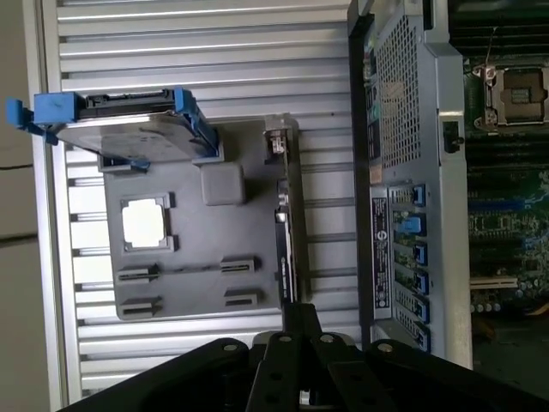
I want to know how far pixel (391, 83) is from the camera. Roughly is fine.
approx. 28 centimeters
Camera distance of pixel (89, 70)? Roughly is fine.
approx. 38 centimeters
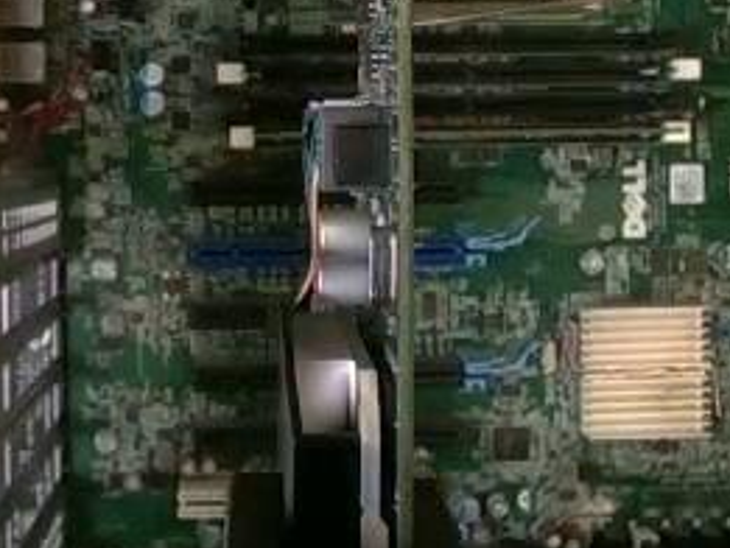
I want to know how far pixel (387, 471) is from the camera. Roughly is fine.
approx. 15 centimeters
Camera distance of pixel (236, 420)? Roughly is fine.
approx. 37 centimeters
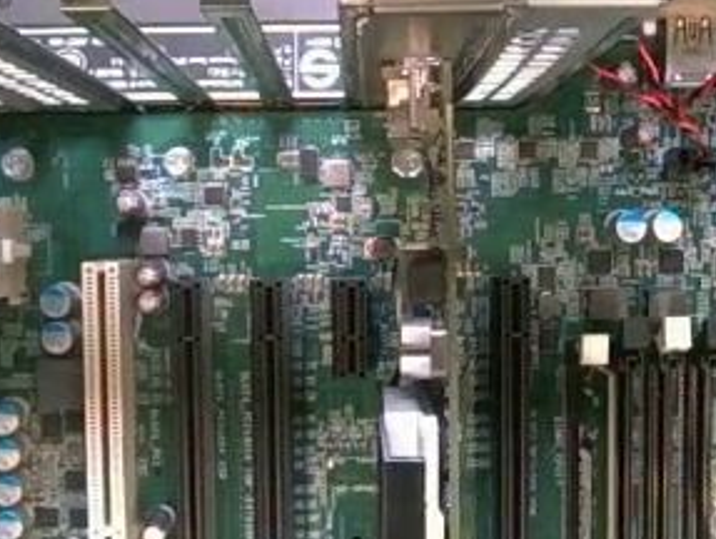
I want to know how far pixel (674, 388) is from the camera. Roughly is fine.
approx. 25 centimeters
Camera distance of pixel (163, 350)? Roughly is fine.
approx. 25 centimeters
